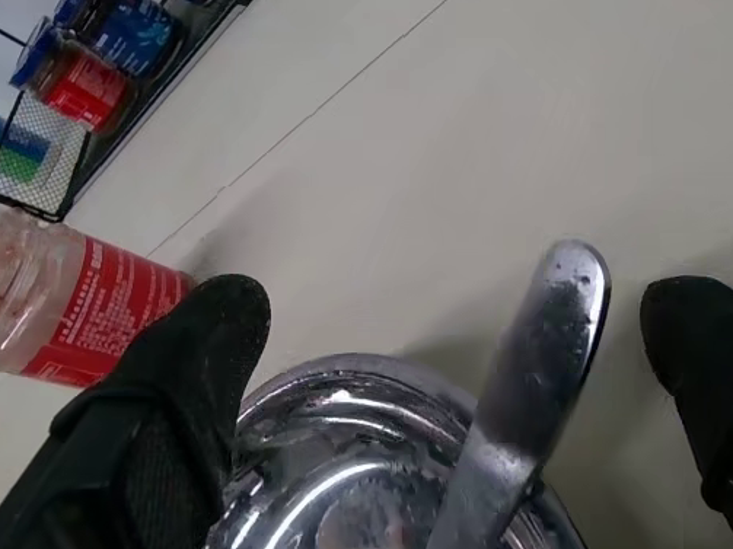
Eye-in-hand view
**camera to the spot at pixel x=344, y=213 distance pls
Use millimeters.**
199

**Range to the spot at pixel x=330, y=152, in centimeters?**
22.4

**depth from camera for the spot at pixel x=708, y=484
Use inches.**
2.9

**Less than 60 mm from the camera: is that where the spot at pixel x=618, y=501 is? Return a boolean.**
False

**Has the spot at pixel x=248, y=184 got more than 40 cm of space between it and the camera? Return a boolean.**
False

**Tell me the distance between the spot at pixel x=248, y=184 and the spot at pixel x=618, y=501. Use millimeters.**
213

